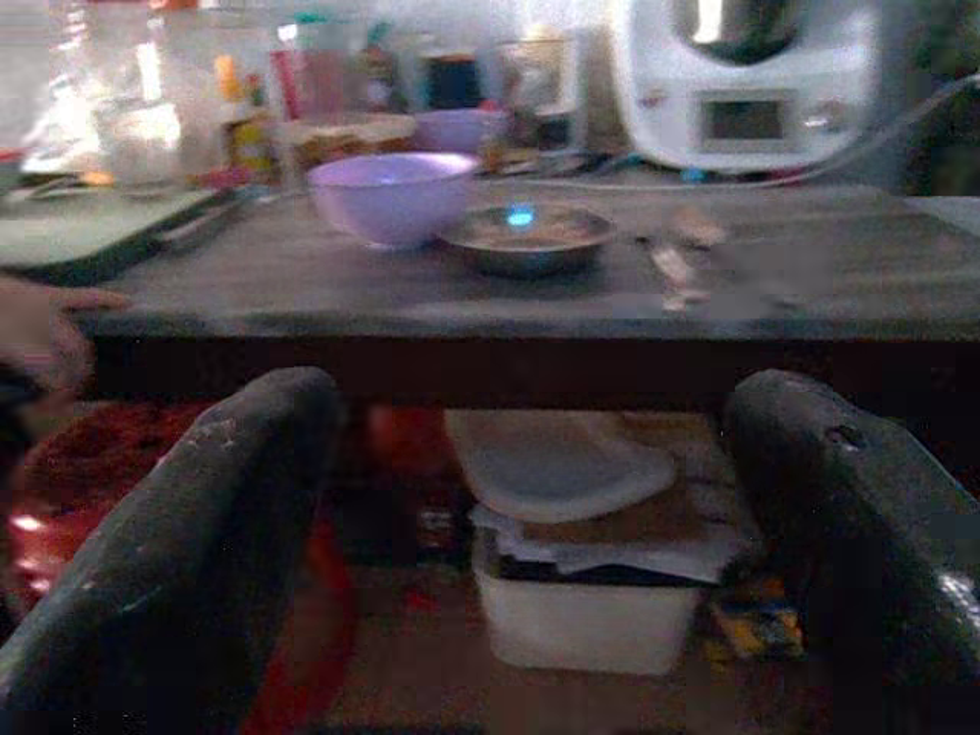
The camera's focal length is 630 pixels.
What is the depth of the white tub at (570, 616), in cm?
84.4
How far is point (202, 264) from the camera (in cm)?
48.4
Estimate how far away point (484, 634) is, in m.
0.915
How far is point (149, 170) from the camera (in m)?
0.613
